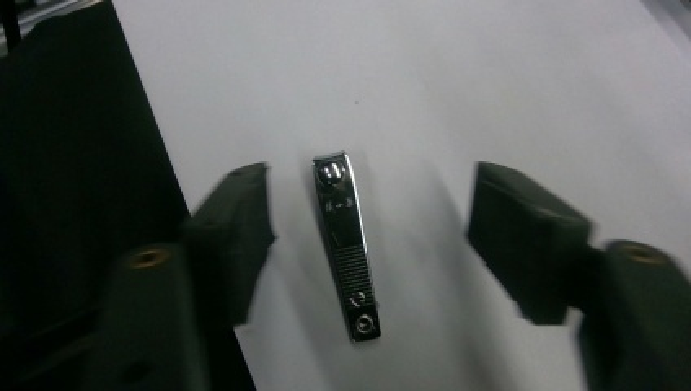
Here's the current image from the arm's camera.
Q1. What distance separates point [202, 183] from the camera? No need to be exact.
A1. 0.12 m

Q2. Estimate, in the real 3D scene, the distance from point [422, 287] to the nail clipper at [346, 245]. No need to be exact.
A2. 0.03 m

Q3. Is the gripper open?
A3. Yes, the gripper's jaws are apart.

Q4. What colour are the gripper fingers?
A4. Black or dark grey

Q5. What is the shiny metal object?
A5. Clipper

